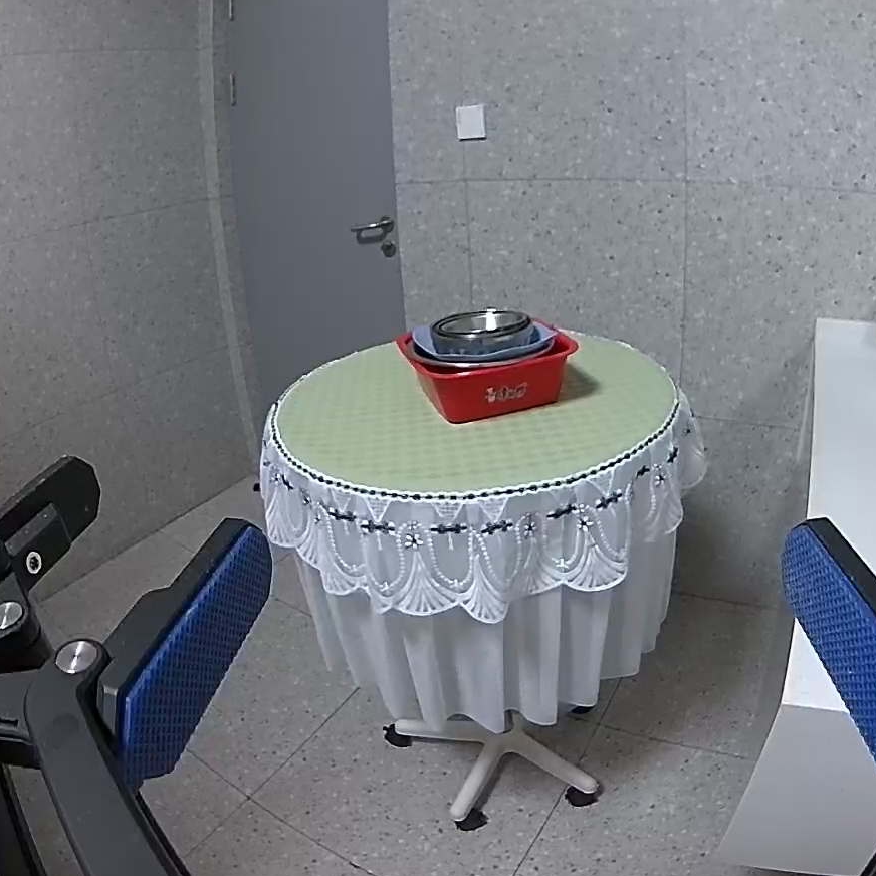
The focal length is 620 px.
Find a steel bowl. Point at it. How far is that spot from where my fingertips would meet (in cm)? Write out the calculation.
Where the fingertips would meet: at (533, 524), depth ≈ 12.9 cm
Steel bowl: at (476, 331), depth ≈ 80.2 cm
Ahead = object depth - fingertip depth = 80.2 - 12.9 = 67.3 cm
Right of the fingertips ≈ -6.7 cm
Down from the fingertips ≈ -6.6 cm
Distance = sqrt(ahead^2 + right^2 + down^2) = sqrt(67.3^2 + (-6.7)^2 + (-6.6)^2) = 68.0 cm
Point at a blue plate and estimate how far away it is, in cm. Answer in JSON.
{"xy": [537, 344], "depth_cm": 78.5}
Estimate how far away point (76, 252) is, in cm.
176.4
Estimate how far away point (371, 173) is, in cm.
190.7
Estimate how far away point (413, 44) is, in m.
1.61
